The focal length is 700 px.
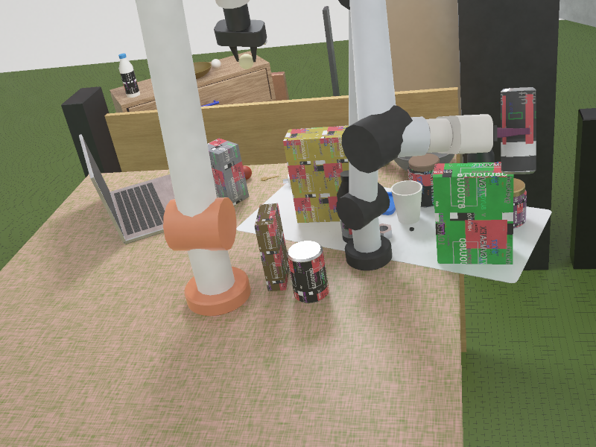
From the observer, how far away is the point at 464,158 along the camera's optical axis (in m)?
2.681

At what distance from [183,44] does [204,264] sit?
0.435m

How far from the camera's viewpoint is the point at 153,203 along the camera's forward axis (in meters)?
1.896

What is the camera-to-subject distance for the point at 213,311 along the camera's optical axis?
1.430m

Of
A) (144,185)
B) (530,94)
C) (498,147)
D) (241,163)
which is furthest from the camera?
(498,147)

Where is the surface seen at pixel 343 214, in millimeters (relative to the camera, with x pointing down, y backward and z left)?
(-19, -1457, -96)

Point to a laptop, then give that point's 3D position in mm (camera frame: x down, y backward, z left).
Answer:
[132,203], at (-56, -1913, 453)

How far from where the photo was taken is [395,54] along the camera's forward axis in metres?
2.830

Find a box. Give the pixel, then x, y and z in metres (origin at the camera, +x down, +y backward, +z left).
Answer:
(272,246), at (0.048, -1.425, 0.053)

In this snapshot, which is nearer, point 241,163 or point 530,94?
point 530,94

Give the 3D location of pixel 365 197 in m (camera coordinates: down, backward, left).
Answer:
(-0.052, -1.419, -0.137)

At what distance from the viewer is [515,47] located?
2427 millimetres

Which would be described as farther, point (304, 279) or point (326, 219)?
point (326, 219)

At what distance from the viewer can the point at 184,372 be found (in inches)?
51.33

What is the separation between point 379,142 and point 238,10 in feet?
2.328

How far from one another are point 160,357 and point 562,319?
1.785 metres

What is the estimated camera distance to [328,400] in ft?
3.899

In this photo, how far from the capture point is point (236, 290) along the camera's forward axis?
4.747ft

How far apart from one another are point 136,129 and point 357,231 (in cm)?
110.3
